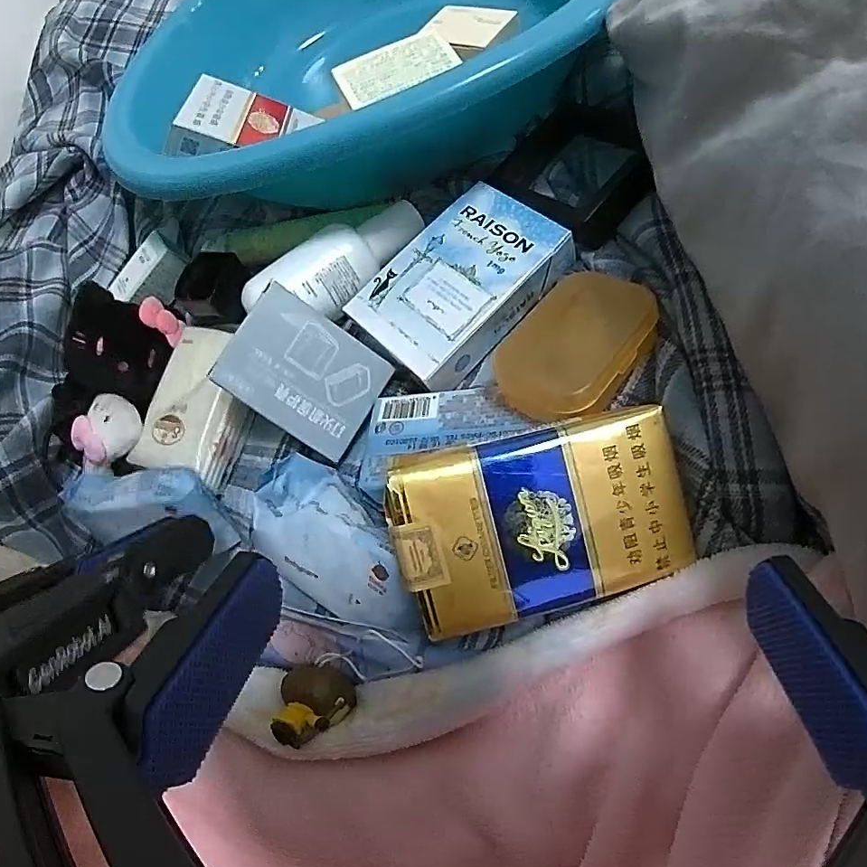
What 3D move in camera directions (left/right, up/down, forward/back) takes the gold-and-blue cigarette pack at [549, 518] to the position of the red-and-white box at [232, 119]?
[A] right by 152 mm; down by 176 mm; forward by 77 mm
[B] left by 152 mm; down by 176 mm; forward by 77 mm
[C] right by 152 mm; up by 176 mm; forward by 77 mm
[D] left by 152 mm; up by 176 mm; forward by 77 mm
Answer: [D] left by 152 mm; up by 176 mm; forward by 77 mm
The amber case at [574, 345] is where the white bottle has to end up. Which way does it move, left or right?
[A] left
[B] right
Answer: [B] right
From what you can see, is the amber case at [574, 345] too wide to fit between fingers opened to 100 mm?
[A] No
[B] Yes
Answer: [A] No
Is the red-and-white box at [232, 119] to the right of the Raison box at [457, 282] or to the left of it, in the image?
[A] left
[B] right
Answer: [A] left
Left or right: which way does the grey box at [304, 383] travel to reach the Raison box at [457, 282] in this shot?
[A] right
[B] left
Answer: [A] right
